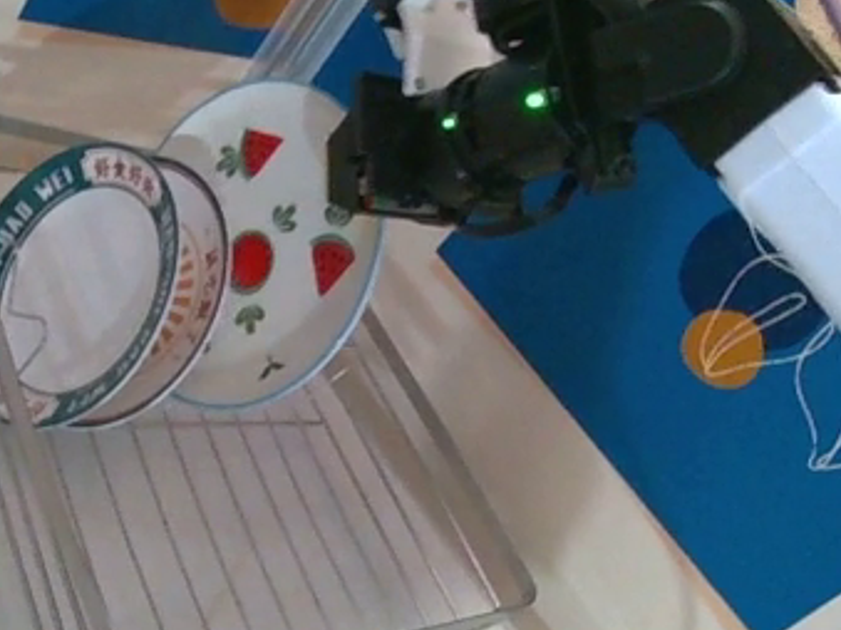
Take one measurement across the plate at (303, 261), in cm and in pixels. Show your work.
True span ≈ 19.9 cm
Edge pixels: (264, 82), (282, 391)
Span in the image = √((282 - 264)² + (391 - 82)²) = 310 px
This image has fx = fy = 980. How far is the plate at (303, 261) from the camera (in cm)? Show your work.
Distance from the camera = focal length · true span / span in the image = 980 · 19.9 / 310 = 62.9 cm
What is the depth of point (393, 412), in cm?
86.9
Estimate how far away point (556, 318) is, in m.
0.810
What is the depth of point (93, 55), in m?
0.777
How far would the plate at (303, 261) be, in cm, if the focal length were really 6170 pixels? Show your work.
Distance from the camera = focal length · true span / span in the image = 6170 · 19.9 / 310 = 396.1 cm
